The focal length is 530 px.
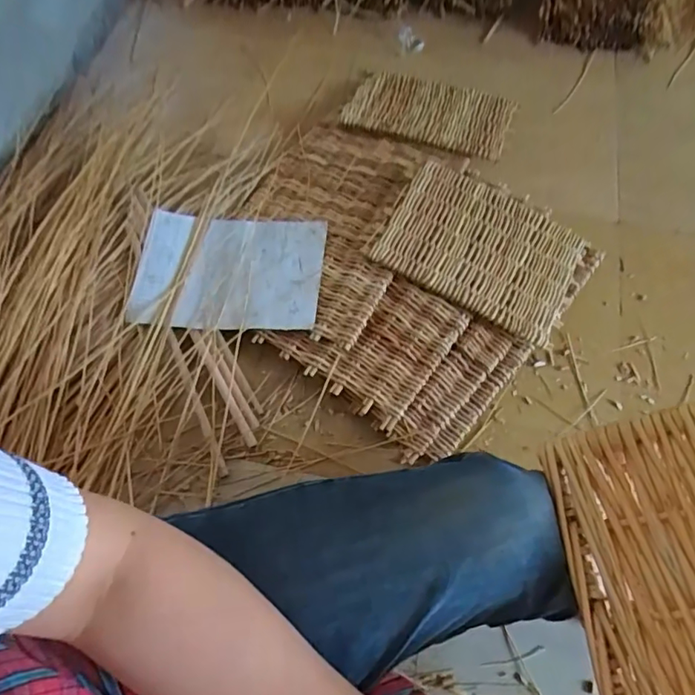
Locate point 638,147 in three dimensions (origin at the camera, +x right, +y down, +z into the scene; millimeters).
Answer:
(611, -421, 1112)

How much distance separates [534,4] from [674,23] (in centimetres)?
33.0

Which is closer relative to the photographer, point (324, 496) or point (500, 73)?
point (324, 496)

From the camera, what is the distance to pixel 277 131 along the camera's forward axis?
110.8 cm

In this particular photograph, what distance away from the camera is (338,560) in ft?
1.189

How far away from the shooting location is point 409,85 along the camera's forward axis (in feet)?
3.699

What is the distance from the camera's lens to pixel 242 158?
1025mm

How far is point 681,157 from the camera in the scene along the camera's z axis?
1.102 metres

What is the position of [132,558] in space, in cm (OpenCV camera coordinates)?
(-12.6, 12.4, 31.0)

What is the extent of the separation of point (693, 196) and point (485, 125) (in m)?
0.453

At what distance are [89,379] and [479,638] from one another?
68.1 cm

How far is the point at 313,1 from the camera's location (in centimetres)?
135.1

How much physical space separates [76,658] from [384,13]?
1.474 m

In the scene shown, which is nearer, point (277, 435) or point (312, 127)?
point (277, 435)

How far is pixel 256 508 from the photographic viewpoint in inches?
16.11

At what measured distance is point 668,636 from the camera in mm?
345

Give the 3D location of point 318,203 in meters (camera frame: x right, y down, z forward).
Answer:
(-0.054, -0.264, 0.967)

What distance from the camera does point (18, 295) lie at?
0.847m

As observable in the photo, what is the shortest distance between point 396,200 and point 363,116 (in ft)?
0.988

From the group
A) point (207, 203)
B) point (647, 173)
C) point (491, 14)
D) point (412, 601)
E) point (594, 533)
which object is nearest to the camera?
point (412, 601)

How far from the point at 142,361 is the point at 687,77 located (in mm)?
1302

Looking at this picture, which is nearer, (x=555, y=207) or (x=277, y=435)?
(x=277, y=435)

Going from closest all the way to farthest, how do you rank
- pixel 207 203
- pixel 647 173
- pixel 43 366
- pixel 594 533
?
pixel 594 533
pixel 43 366
pixel 207 203
pixel 647 173
